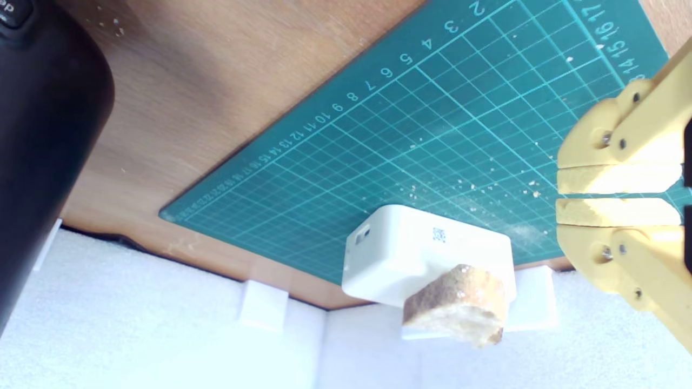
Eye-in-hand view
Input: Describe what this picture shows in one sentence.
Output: A pale yellow gripper reaches over a wooden surface with a green cutting mat, a white rounded device, a piece of bread and a large black object at the left.
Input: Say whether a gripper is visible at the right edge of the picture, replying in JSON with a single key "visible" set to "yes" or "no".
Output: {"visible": "yes"}
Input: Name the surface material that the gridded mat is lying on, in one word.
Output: Wood
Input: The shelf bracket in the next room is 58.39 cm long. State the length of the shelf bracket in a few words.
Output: 58.39 cm
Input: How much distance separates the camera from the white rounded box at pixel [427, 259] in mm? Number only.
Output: 339
